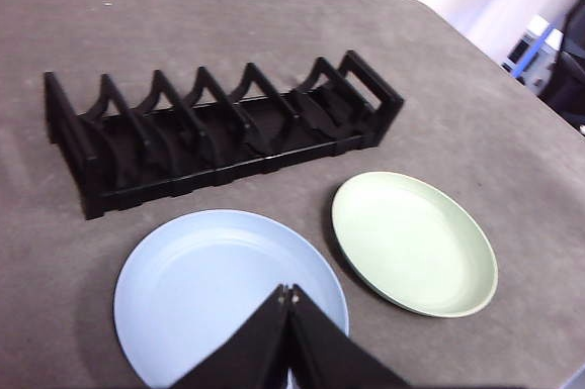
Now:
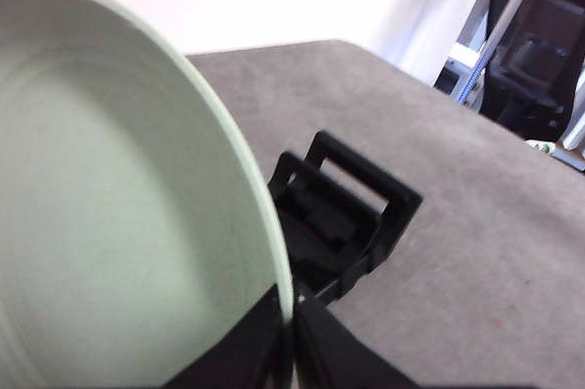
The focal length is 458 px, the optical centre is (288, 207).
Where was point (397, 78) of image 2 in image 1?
[448, 35]
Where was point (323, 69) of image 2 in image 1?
[384, 17]
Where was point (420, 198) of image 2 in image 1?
[402, 101]
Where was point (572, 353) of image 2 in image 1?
[489, 228]
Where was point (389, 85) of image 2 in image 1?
[438, 39]
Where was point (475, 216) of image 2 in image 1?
[462, 140]
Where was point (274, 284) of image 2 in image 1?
on the gripper
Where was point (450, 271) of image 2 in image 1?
[422, 164]
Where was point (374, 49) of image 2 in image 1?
[446, 11]
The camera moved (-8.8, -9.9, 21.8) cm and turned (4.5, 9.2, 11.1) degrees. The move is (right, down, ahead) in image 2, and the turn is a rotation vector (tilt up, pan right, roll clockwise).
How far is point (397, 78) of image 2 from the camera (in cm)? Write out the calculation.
Match in image 1: (448, 35)
Lens distortion: small
With the camera's turn undone = (448, 35) rotated by (-4.5, -9.2, -11.1) degrees = (337, 61)
Disparity in x = 337 − 397 = -60 px
Pixels from centre = 337 − 288 = 49 px
Depth = (focal length × move right − pixels from centre × move ahead) ÷ disparity = (458 × (-8.8) − 49 × 21.8) ÷ (-60) = (-4030.4 − 1068.2) ÷ (-60) = -5098.6 ÷ (-60) = 85.0 cm
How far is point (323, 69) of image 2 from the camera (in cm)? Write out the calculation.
Match in image 1: (384, 17)
Lens distortion: small
With the camera's turn undone = (384, 17) rotated by (-4.5, -9.2, -11.1) degrees = (275, 53)
Disparity in x = 275 − 323 = -48 px
Pixels from centre = 275 − 288 = -13 px
Depth = (focal length × move right − pixels from centre × move ahead) ÷ disparity = (458 × (-8.8) − (-13) × 21.8) ÷ (-48) = (-4030.4 − (-283.4)) ÷ (-48) = -3747 ÷ (-48) = 78.1 cm
